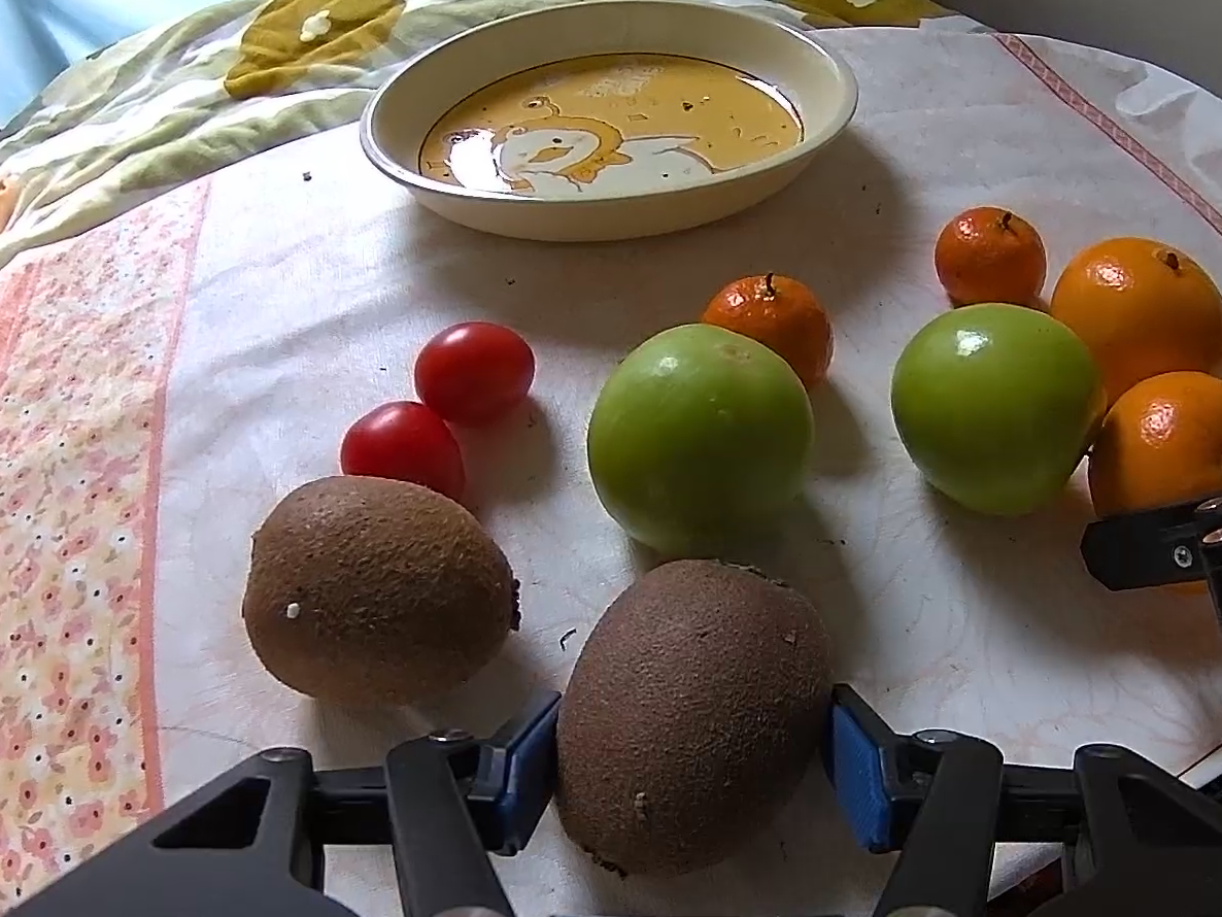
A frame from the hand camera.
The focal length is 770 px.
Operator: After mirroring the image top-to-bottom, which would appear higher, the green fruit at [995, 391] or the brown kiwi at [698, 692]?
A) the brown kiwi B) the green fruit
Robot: A) the brown kiwi
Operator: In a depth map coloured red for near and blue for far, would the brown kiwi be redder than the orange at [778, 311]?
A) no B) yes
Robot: B) yes
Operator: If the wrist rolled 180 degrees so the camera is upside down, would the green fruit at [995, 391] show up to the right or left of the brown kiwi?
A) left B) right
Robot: A) left
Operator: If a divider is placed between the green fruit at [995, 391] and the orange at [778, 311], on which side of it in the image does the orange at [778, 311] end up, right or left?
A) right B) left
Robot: B) left
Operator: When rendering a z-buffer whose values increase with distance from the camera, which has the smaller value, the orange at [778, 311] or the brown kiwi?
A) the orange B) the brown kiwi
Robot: B) the brown kiwi
